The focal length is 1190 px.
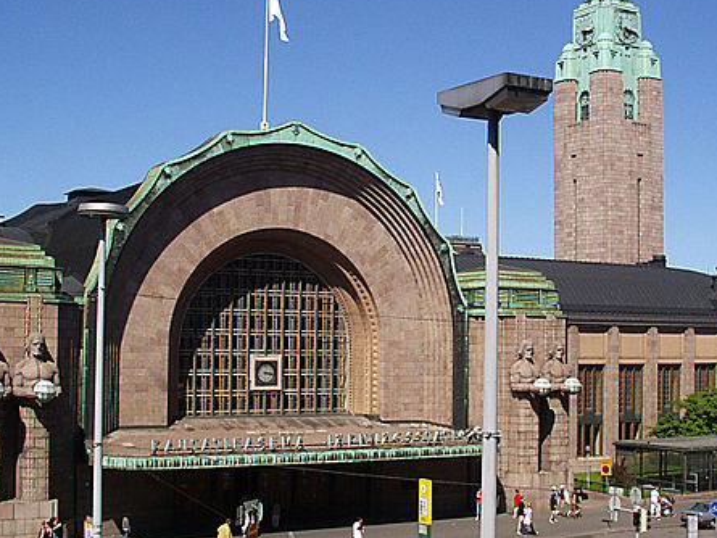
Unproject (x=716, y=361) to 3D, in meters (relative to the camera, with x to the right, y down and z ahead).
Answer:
(23.18, 6.01, 76.50)

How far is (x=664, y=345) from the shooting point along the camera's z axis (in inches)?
2917

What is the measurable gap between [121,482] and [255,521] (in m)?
11.2

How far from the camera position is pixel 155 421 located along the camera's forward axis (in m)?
45.5

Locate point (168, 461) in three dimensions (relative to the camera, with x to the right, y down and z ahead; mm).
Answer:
(-6582, 6674, 41695)

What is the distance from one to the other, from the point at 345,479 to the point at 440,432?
4.43 m

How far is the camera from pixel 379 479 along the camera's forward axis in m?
50.0

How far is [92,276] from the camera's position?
44.7 m

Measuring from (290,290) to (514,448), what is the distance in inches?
474

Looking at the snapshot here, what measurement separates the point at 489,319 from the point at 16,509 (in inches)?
1108

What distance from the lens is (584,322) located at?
2753 inches

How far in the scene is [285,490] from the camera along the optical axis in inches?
1915

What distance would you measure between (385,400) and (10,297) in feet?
54.4

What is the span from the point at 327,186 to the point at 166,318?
8.77 meters

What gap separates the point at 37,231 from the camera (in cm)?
5606

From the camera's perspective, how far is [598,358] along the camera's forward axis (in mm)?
70842

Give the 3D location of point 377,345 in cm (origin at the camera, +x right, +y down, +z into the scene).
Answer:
(83, 327, 5104)

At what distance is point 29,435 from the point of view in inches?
1640
